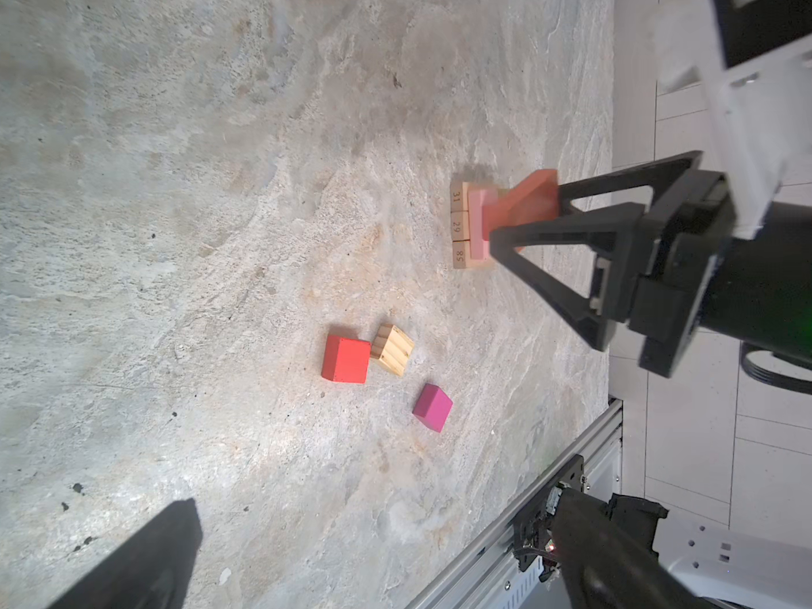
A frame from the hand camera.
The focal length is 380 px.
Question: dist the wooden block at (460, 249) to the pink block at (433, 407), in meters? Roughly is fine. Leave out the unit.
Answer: 0.14

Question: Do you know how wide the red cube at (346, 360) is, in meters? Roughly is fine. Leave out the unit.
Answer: 0.03

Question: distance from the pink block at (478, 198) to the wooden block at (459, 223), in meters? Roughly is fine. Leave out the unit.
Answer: 0.03

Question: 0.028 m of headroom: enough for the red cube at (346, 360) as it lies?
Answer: Yes

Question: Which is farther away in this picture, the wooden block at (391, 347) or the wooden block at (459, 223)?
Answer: wooden block at (459, 223)

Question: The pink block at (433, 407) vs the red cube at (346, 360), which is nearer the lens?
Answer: red cube

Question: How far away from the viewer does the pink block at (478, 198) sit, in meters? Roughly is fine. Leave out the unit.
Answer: 0.38

